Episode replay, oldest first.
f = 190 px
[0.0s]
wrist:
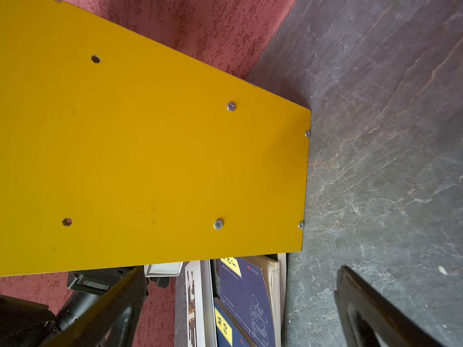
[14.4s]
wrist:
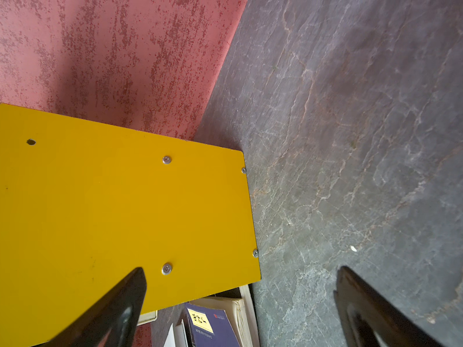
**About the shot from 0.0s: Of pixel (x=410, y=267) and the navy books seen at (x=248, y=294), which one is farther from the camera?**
The navy books seen at (x=248, y=294).

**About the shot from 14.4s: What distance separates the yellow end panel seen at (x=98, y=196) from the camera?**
~8.5 inches.

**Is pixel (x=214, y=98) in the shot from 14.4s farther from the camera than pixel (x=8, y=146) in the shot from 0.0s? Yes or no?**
Yes.

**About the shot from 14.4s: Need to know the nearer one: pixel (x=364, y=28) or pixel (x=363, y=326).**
Pixel (x=363, y=326).

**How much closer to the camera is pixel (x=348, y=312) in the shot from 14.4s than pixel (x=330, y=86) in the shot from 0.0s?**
7.4 inches.

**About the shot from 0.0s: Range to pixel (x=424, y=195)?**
~6.8 inches.

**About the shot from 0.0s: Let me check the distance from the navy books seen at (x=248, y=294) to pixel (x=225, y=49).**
~19.1 inches.

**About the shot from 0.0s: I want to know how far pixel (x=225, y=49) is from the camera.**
~18.1 inches.

